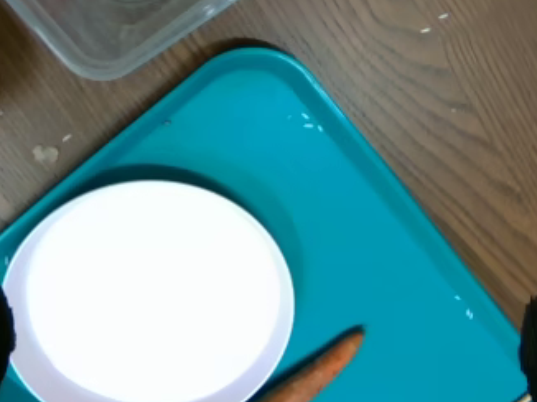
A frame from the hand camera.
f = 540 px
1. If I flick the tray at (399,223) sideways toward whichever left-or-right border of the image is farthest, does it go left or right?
Left.
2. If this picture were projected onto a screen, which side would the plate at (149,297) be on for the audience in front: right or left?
Left.
